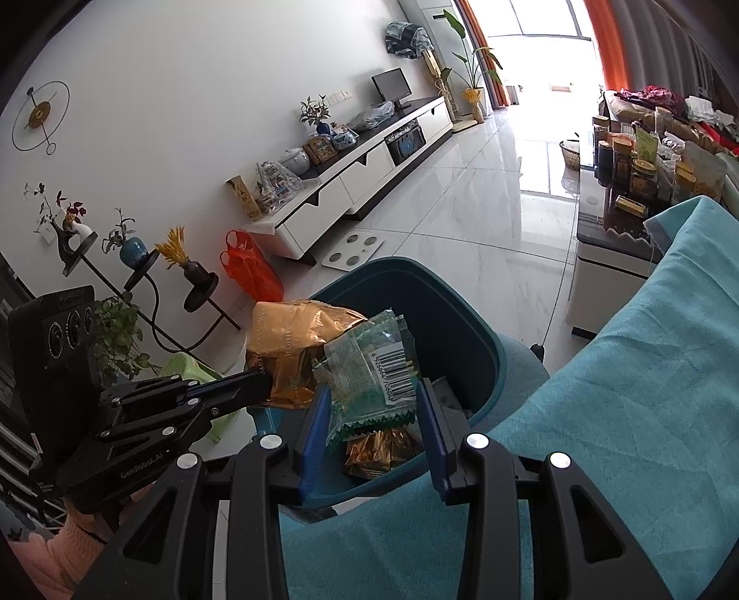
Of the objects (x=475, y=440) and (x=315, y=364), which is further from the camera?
(x=315, y=364)

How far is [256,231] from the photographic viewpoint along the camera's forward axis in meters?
1.39

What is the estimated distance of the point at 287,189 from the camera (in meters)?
1.41

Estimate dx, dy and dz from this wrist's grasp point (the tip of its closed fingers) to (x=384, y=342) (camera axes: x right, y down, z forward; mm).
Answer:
(5, -26, 4)

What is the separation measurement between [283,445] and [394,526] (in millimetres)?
61

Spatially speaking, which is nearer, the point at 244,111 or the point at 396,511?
the point at 396,511

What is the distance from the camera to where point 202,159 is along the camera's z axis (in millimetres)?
1146

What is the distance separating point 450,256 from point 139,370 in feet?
5.36

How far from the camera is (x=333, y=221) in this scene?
5.064 ft

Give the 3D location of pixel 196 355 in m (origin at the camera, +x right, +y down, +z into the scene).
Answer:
(-1.007, 0.207, 1.391)

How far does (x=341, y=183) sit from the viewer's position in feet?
4.89

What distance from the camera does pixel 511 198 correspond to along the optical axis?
1.32 m

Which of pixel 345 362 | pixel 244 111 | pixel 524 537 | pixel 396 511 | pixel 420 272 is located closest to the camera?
pixel 524 537

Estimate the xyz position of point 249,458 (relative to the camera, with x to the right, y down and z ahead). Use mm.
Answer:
(-35, 39, 68)

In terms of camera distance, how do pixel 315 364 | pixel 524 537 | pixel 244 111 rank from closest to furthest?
pixel 524 537
pixel 315 364
pixel 244 111

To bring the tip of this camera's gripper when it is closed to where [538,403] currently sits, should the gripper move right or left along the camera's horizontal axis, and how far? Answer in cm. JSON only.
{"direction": "right", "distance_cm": 6.9}

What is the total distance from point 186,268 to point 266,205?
0.56m

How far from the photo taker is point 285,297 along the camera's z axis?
4.883 ft

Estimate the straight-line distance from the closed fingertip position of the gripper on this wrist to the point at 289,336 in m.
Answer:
0.07

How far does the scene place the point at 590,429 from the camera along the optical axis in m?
0.08

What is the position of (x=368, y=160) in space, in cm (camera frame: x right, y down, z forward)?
(-2.2, -98.8, 156.9)

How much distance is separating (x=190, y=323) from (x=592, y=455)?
5.602 ft

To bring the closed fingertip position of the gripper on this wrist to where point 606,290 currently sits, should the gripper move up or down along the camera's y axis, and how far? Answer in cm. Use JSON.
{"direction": "up", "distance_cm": 11.1}

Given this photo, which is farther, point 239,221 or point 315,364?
point 239,221

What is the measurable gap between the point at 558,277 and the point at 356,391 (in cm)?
110.9

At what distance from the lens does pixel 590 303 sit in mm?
604

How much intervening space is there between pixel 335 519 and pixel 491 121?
3125 millimetres
